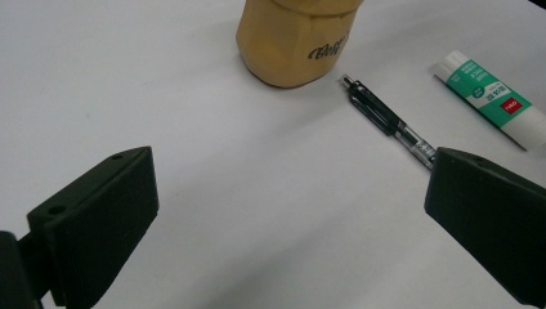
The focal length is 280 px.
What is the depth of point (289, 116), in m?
0.198
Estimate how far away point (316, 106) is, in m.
0.207
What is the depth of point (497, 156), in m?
0.210
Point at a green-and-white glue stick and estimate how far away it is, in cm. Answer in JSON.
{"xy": [505, 107], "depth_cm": 21.3}
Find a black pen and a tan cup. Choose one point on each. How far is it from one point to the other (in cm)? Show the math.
Black pen: at (366, 102), depth ≈ 20.8 cm
Tan cup: at (292, 32), depth ≈ 17.3 cm
Gap in the image plane ≈ 6.8 cm
Depth gap = 20.8 - 17.3 = 3.5 cm
Distance = sqrt(gap in the image plane^2 + depth gap^2) = sqrt(6.8^2 + 3.5^2) = 7.6 cm
